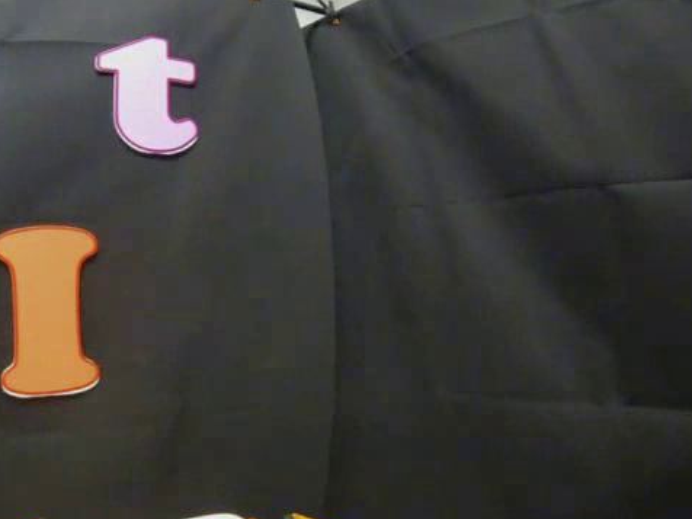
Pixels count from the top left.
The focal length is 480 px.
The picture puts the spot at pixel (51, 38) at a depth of 622 millimetres.
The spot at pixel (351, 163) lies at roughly 956 millimetres from the camera.
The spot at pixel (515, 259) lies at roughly 730 millimetres from the camera.
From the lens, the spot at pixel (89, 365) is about 628 millimetres away.
